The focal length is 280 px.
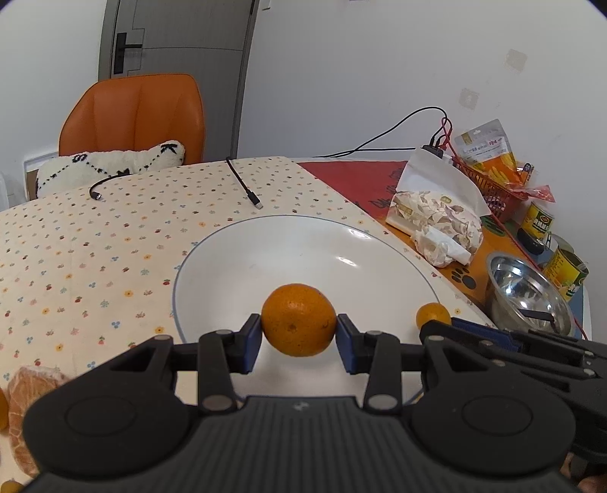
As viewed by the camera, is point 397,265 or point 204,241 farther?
point 397,265

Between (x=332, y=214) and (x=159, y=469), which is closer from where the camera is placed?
(x=159, y=469)

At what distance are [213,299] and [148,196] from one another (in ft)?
0.77

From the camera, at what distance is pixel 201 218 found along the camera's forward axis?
0.32m

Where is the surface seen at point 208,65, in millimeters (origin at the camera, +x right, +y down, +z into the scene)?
(-532, -1085, 1306)

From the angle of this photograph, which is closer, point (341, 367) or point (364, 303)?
point (341, 367)

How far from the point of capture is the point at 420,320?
0.563 ft

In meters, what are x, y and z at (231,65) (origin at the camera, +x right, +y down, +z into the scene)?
(-0.413, -1.125, 1.386)

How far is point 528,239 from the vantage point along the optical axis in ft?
1.52

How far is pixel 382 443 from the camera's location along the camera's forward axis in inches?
1.80

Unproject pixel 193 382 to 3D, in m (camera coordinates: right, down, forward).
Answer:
(-0.072, 0.086, 0.166)

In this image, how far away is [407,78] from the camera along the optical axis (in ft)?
2.43

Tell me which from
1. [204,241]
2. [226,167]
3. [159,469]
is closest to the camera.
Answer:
[159,469]

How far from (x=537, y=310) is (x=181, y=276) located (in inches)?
15.48

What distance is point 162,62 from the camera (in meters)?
1.14

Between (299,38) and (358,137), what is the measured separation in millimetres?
618

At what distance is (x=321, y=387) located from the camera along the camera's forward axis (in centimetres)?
17.7

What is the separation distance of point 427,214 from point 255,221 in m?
0.23

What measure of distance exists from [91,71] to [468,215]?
66.52 inches

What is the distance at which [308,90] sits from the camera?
110.6 cm

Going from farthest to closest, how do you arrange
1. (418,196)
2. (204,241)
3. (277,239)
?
(418,196)
(277,239)
(204,241)

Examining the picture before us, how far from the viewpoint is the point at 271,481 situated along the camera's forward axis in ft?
0.12
